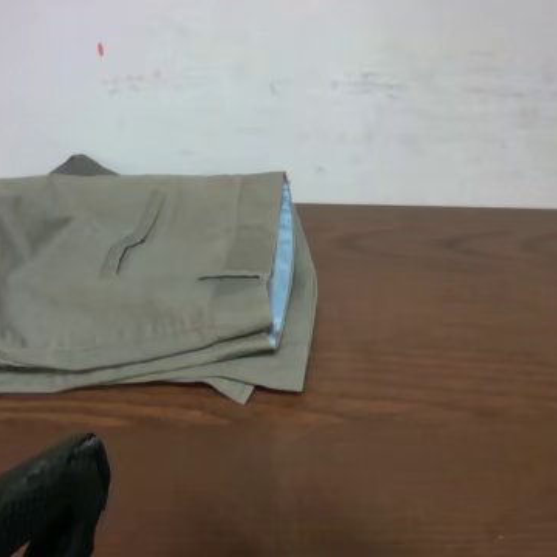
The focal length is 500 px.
Q1. Determine the axial distance between the fingertips and the khaki shorts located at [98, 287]. Give it in millimeters. Tell me briefly.
A1. 230 millimeters forward.

Q2. The khaki shorts are to the right of the end effector, true?
A2. nope

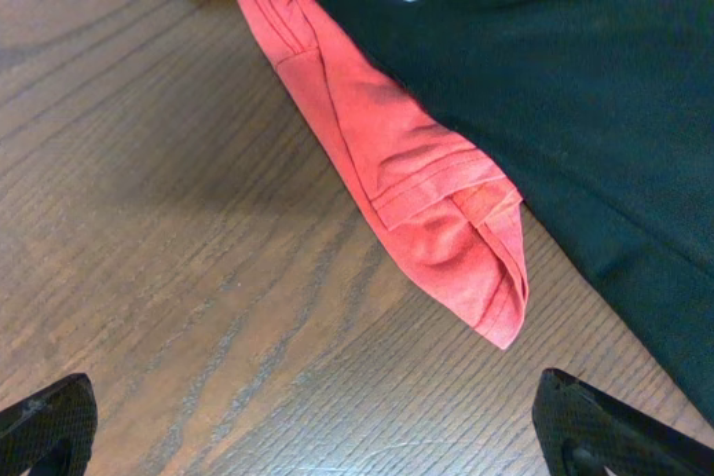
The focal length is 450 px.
Q3. Determine the axial distance between the fingertips and the black garment located at [590, 152]. Give it in millimeters. Tell me briefly.
A3. 151 millimeters forward.

Q4. The coral-red garment located at [427, 179] is to the right of the end effector, true?
A4. yep

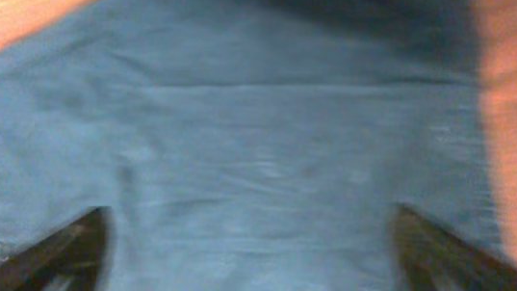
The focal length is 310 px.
Q5. Determine the axial distance between the fingertips and the blue fabric located at [260, 118]. Give it in millimeters. Tell me briefly.
A5. 134 millimeters forward.

